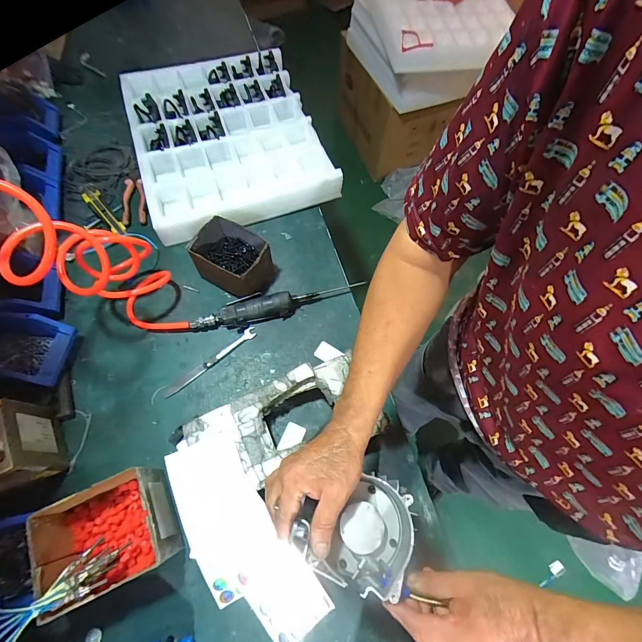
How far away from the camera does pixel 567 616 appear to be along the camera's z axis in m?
0.305

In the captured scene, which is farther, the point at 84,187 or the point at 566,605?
the point at 84,187

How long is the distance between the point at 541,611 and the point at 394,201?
1.691 metres

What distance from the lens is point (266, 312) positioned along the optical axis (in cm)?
67.5

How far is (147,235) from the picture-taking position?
0.733 meters

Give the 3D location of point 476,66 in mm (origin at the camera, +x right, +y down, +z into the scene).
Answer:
(593, -967, 1282)

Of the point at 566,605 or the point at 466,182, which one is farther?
the point at 566,605

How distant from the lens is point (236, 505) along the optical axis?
51.4cm

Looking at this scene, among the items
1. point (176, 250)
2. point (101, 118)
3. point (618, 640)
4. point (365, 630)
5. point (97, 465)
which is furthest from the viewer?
point (101, 118)

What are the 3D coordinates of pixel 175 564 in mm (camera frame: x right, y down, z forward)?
(-230, 385, 532)

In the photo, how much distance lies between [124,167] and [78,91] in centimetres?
29.0

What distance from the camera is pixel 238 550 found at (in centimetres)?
50.4

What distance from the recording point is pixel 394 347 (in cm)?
37.1

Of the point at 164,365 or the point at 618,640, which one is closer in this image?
the point at 618,640

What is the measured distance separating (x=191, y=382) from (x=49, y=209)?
0.537 metres

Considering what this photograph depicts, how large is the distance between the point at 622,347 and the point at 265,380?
547 millimetres

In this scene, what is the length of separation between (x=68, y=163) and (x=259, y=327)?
2.049 ft

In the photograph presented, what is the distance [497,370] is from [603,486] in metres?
0.115

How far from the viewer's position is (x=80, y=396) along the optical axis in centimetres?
61.5

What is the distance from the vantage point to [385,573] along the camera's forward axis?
385 millimetres

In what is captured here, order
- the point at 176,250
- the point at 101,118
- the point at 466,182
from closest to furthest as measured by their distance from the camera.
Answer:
the point at 466,182 → the point at 176,250 → the point at 101,118

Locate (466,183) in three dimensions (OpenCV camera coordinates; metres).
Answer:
(0.110, -0.105, 0.256)

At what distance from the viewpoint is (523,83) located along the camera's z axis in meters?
0.187
